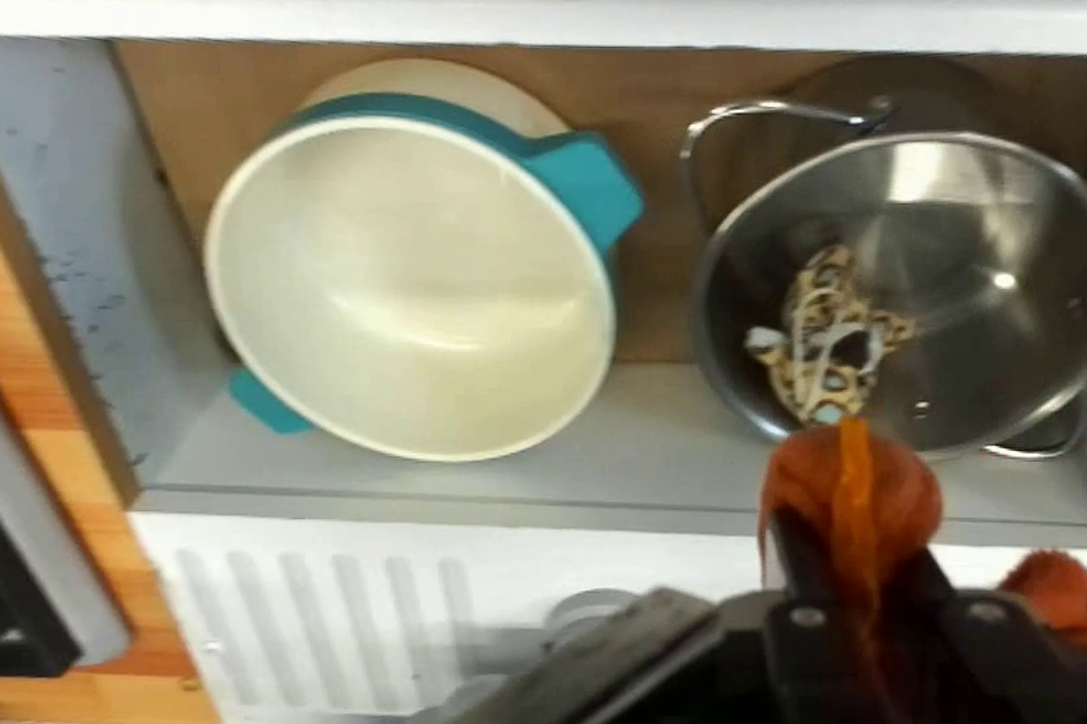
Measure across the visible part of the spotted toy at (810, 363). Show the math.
Physical span ≈ 4.5 cm
Edge pixels: (778, 400), (868, 299)
Apparent span = sqrt((868 - 778)^2 + (400 - 299)^2) = 135 px
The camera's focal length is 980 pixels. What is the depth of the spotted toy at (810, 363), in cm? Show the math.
Depth = focal length * physical span / apparent span = 980 * 4.5 / 135 = 32.7 cm
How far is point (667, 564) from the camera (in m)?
0.325
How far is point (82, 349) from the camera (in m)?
0.303
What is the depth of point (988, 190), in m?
0.303
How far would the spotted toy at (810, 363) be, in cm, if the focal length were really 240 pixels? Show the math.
Depth = focal length * physical span / apparent span = 240 * 4.5 / 135 = 8.0 cm
